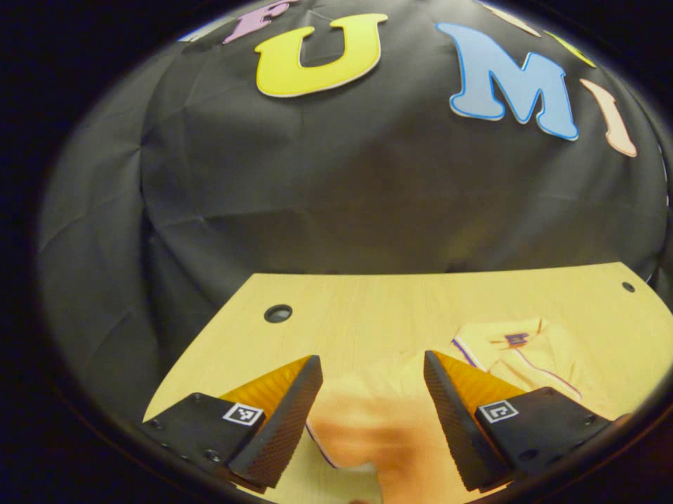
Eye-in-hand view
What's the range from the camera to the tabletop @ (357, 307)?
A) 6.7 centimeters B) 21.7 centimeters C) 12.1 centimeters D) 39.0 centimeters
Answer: D
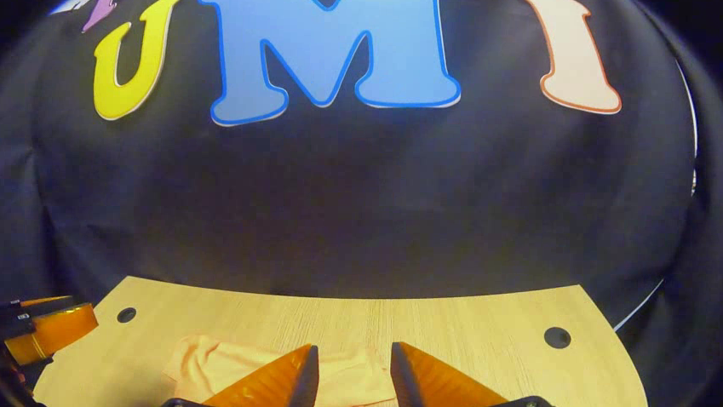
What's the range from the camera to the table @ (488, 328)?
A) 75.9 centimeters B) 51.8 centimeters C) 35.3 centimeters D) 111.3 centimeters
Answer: C
